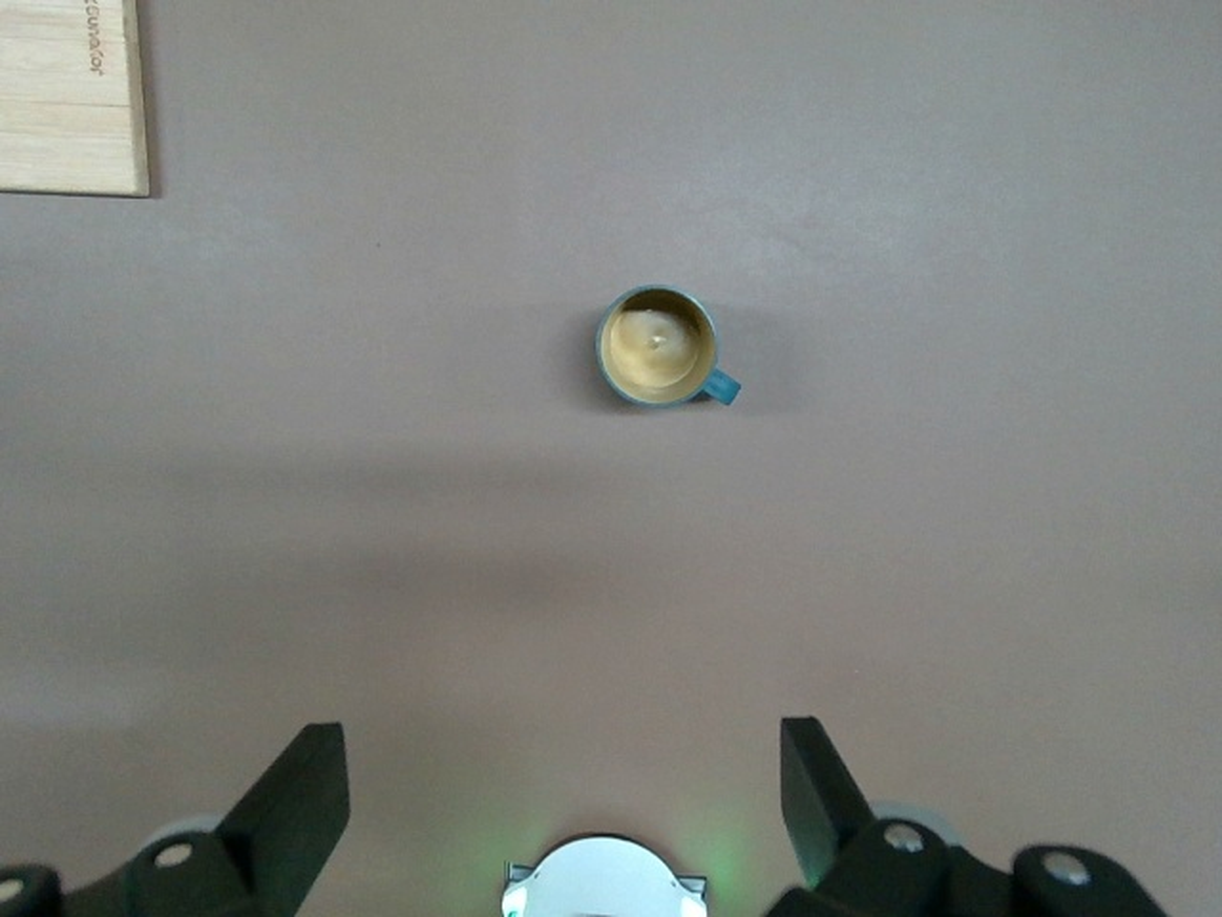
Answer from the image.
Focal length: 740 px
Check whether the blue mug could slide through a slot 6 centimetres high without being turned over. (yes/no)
yes
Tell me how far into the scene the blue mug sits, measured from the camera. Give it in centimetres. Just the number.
59.1
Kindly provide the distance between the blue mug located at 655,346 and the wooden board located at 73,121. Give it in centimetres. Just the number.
47.9
